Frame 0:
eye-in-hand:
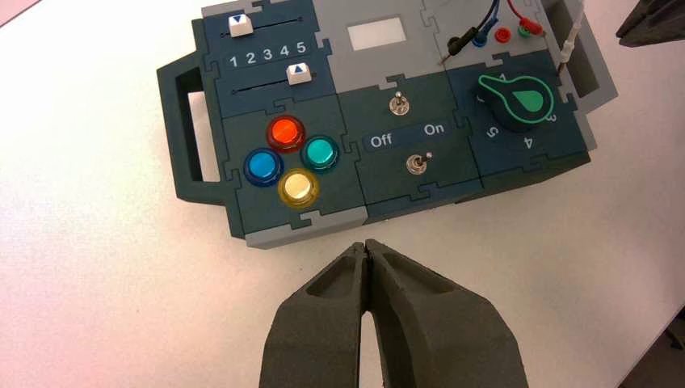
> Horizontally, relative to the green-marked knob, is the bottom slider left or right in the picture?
left
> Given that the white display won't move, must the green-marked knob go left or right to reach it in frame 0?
left
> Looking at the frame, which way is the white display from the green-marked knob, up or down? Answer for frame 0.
up
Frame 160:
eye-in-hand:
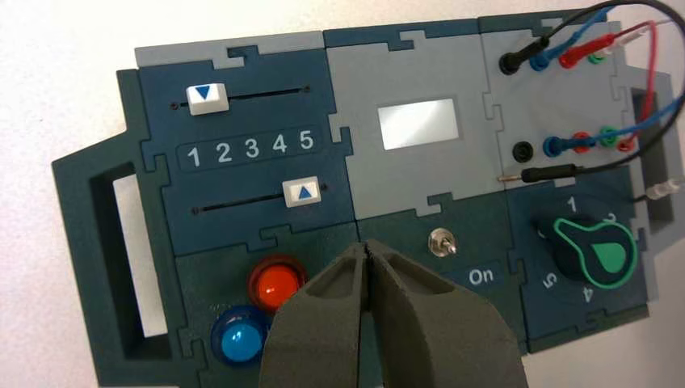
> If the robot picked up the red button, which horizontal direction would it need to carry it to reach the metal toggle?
right
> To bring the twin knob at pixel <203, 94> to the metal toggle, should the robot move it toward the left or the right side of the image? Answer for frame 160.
right
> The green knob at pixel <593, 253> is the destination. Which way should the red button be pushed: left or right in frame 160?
right
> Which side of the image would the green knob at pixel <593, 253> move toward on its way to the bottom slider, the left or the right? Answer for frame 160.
left
